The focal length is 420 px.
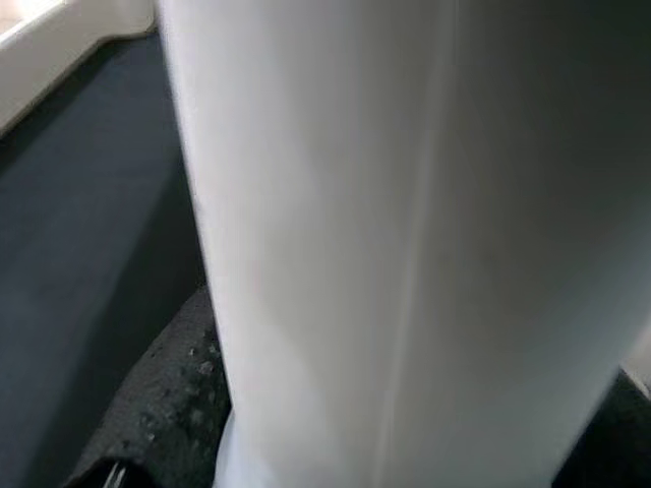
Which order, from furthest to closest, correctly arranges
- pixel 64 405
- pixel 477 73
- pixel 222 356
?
pixel 64 405
pixel 222 356
pixel 477 73

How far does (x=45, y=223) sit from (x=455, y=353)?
19.0 cm

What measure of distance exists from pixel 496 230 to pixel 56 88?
0.892 ft

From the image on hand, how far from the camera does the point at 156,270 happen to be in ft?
0.57

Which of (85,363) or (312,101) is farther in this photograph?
(85,363)

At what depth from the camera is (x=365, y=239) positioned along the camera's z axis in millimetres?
54

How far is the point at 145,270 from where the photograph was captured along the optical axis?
174mm

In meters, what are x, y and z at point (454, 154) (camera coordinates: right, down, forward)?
(0.015, -0.010, 0.049)

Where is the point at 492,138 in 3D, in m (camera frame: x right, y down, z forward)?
(0.019, -0.012, 0.048)

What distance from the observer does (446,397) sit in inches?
2.49

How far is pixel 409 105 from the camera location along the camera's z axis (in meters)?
0.05

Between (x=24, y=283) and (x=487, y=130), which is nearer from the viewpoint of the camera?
(x=487, y=130)

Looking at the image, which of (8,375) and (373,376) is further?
(8,375)

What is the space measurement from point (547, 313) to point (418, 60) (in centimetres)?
3.8

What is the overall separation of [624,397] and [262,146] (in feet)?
0.21

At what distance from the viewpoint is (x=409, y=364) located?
61 mm

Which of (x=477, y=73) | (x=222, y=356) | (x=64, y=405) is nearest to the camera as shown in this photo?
(x=477, y=73)

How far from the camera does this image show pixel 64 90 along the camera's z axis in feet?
0.78

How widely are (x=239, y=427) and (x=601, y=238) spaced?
61 millimetres

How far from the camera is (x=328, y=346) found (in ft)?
0.20

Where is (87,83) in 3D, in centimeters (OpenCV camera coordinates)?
(-14.4, -9.4, 24.6)

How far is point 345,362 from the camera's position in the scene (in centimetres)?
6.3

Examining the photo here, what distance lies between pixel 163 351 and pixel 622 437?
2.76 inches
